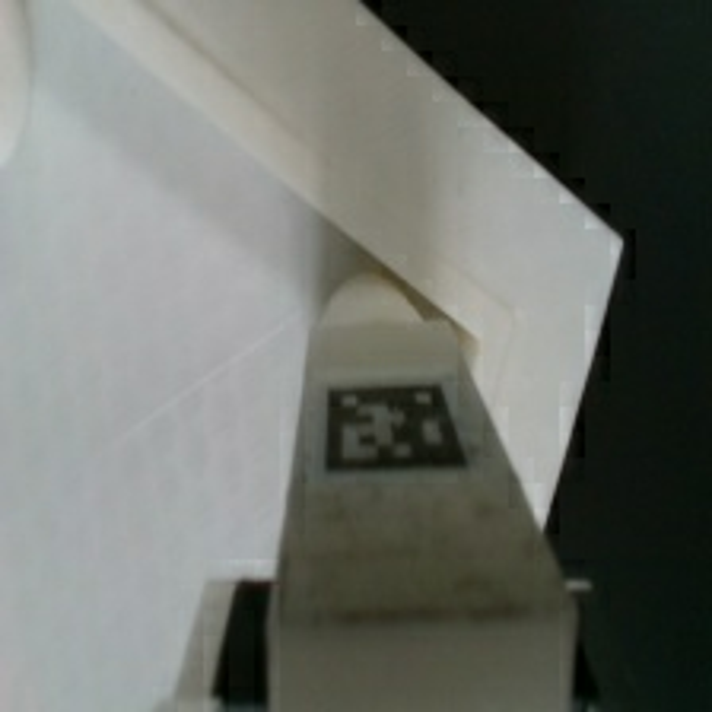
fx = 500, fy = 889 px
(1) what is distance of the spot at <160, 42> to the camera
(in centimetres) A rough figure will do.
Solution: 11 cm
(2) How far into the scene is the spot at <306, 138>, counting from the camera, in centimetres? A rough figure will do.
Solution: 11 cm
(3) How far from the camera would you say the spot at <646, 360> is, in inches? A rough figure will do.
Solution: 6 in
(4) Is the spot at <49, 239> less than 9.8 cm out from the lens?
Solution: No
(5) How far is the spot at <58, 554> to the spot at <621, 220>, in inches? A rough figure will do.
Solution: 7 in
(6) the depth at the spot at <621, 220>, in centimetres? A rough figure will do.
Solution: 15 cm
